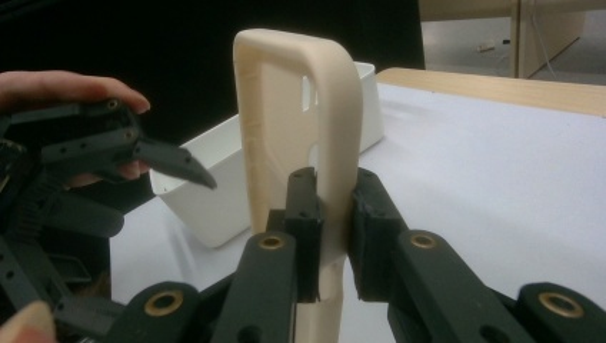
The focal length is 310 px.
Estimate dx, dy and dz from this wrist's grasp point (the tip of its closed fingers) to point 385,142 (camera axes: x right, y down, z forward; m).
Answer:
(0.098, -0.044, 0.289)

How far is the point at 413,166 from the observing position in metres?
0.346

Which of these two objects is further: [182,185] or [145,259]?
[145,259]

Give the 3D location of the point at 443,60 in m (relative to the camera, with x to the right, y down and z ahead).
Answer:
(0.961, -0.753, 2.104)

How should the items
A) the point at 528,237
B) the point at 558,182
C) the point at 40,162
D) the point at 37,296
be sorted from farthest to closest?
the point at 558,182
the point at 528,237
the point at 40,162
the point at 37,296

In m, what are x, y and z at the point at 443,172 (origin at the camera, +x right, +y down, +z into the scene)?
(0.147, 0.001, 0.323)

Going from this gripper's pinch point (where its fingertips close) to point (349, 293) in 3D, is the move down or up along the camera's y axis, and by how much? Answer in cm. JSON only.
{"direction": "down", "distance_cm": 9.3}

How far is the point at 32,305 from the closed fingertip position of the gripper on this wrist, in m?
0.138

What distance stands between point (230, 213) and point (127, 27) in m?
0.666

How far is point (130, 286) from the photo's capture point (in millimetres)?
351

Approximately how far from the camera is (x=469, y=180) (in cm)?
30.2

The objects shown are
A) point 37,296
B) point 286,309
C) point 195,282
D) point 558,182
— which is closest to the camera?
point 286,309

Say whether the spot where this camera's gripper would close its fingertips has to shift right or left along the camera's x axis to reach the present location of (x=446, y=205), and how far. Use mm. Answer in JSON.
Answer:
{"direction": "right", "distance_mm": 125}

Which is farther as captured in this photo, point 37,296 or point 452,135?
point 452,135

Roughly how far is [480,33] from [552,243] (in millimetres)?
2492

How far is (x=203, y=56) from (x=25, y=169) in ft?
2.625

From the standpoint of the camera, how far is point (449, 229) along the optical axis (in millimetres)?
266

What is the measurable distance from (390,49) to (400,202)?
45.88 inches

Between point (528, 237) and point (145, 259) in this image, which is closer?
point (528, 237)

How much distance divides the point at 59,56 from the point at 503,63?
206.2 centimetres

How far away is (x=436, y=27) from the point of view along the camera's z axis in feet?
8.577

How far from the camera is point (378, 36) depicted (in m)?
1.239

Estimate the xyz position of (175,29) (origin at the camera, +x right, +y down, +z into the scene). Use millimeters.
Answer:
(-333, -371, 807)

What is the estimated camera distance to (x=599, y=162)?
268mm

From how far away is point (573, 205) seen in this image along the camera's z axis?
24.4cm

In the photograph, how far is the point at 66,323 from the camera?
0.438 ft

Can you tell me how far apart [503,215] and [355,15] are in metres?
1.076
